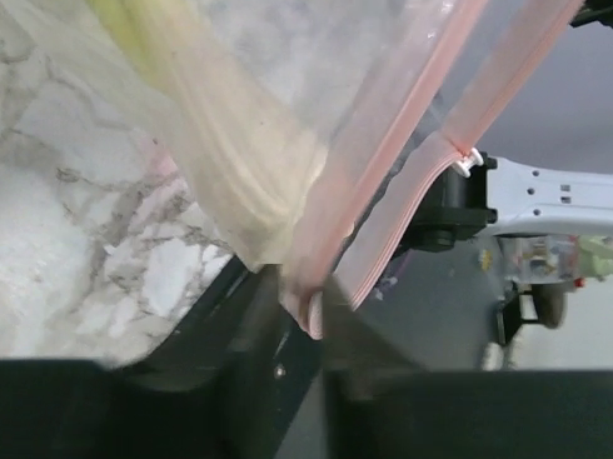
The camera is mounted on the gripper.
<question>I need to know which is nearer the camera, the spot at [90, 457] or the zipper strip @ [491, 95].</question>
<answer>spot at [90, 457]</answer>
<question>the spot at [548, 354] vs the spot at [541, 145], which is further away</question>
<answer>spot at [548, 354]</answer>
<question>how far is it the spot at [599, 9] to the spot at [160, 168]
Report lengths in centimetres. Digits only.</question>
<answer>27.3</answer>
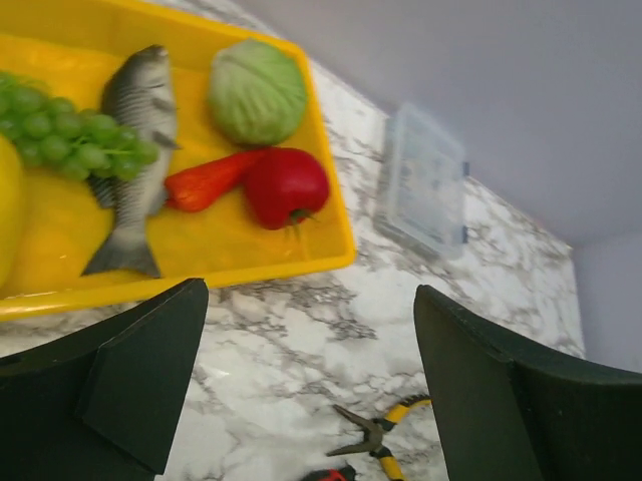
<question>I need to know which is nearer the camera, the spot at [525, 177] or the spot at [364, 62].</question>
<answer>spot at [364, 62]</answer>
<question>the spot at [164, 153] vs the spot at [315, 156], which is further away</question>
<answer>spot at [315, 156]</answer>
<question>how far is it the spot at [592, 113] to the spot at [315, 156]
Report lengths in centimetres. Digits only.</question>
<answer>41.2</answer>
